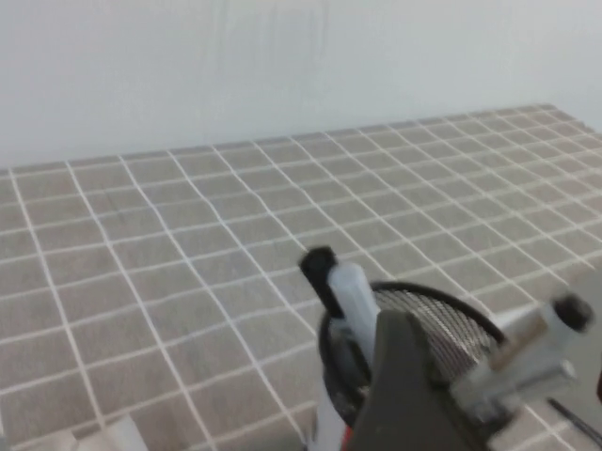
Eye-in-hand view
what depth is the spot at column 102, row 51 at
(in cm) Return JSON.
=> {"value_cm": 54.4}
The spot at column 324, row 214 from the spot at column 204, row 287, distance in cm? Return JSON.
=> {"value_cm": 14.8}
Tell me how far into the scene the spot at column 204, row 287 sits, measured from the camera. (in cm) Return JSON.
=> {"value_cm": 45.4}
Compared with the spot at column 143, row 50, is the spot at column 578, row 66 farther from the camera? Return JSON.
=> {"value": true}
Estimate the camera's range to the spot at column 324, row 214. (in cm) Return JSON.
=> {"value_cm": 54.6}
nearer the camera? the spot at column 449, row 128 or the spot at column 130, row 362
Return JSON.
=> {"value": "spot at column 130, row 362"}
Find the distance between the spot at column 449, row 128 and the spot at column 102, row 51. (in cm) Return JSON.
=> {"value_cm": 44.4}
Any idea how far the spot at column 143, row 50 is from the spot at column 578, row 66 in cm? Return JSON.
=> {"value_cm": 62.9}
